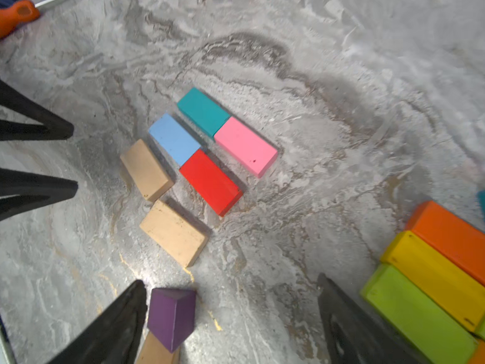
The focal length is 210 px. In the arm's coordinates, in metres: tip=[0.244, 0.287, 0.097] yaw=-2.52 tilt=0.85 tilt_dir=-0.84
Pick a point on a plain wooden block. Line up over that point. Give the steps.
Plain wooden block: pixel (156, 350)
Spot straight below the gripper: (247, 277)
Error right in the picture ≈ -0.061 m
Error up in the picture ≈ -0.042 m
Picture right, in the arm's axes = (cos(yaw), sin(yaw)) = (cos(-2.52), sin(-2.52)) = (-0.813, -0.582)
Picture up, in the arm's axes = (-sin(yaw), cos(yaw)) = (0.582, -0.813)
Move = error right × picture right + error up × picture up = -0.061 × (-0.813, -0.582) + (-0.042) × (0.582, -0.813) = (0.025, 0.070) m
New position = tip + move = (0.244, 0.287) + (0.025, 0.070) = (0.269, 0.357) m
Distance to move = √(0.025² + 0.070²) = 0.074 m
Lined up before the move (within 0.02 m)? 0.074 ≥ 0.02, so no
